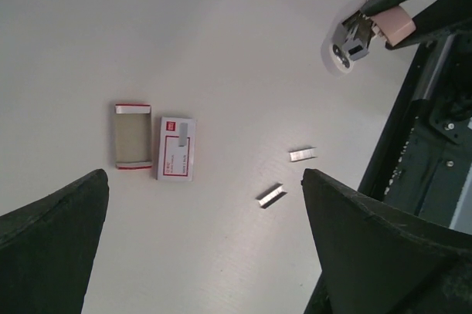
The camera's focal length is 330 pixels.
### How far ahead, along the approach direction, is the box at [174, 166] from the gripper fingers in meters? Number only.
0.121

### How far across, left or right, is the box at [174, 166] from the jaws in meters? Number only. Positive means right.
-0.035

